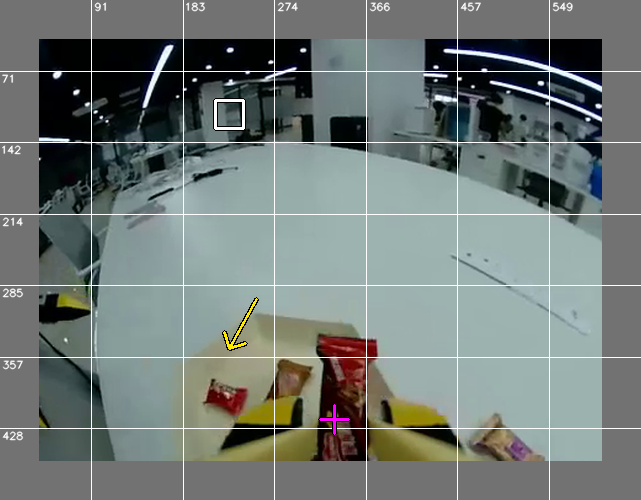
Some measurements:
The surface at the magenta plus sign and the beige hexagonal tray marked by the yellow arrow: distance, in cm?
18.9 cm

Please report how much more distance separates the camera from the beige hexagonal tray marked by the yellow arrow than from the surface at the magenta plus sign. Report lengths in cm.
15.4 cm

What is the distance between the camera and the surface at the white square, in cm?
545.3 cm

